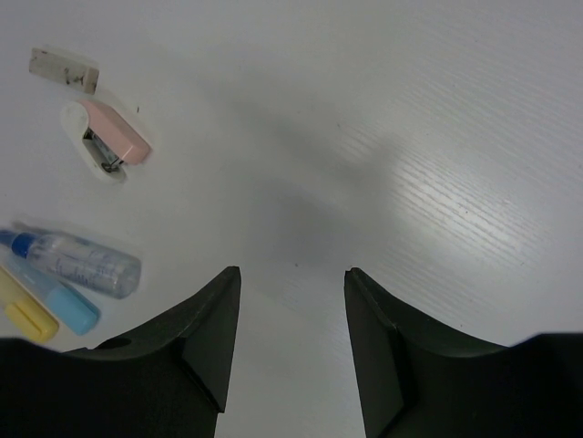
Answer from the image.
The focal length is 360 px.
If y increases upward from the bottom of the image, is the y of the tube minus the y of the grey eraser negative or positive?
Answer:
Negative.
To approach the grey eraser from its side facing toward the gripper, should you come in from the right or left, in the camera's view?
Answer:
Right.
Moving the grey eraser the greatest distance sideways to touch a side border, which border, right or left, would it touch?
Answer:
Right.
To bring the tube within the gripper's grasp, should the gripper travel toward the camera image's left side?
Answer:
Yes.
